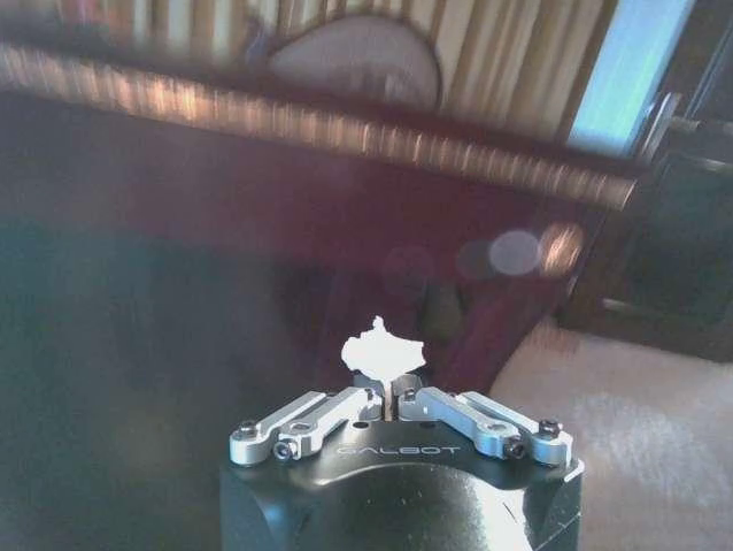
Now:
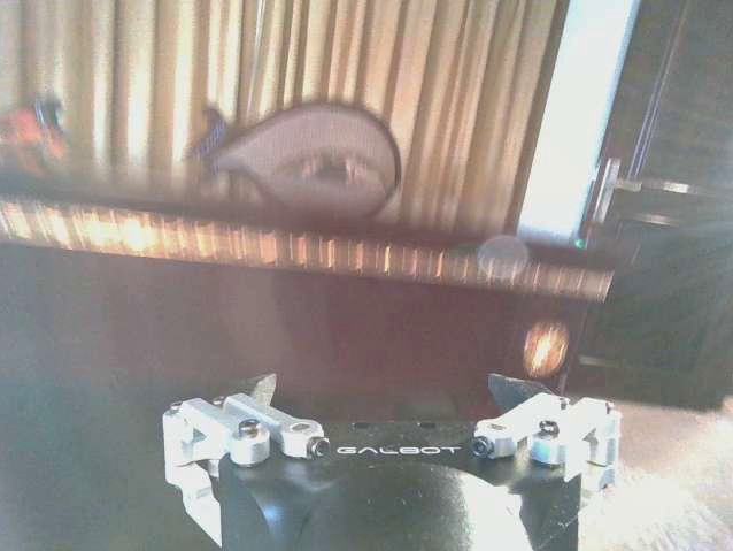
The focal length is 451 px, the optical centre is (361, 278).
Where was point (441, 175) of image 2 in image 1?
[485, 103]
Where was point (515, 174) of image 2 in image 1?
[563, 107]
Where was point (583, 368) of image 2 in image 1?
[604, 312]
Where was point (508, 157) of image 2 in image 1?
[559, 88]
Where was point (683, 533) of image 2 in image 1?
[674, 464]
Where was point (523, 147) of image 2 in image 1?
[576, 78]
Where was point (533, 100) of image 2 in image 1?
[595, 25]
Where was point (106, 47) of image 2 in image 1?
out of view
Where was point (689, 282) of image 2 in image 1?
[732, 233]
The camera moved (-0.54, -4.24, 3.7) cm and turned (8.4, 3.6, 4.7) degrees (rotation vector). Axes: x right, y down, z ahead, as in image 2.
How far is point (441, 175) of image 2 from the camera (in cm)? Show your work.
In image 1: (485, 103)
Lens distortion: small
With the camera's turn undone = (485, 103) rotated by (-8.4, -3.6, -4.7) degrees = (439, 170)
Disparity in y = 170 - 175 = -5 px, too small to triangulate
Depth ≈ 259.3 cm
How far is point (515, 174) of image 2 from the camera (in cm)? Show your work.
In image 1: (563, 107)
Lens distortion: small
With the camera's turn undone = (563, 107) rotated by (-8.4, -3.6, -4.7) degrees = (511, 169)
Disparity in y = 169 - 174 = -5 px, too small to triangulate
Depth ≈ 264.7 cm
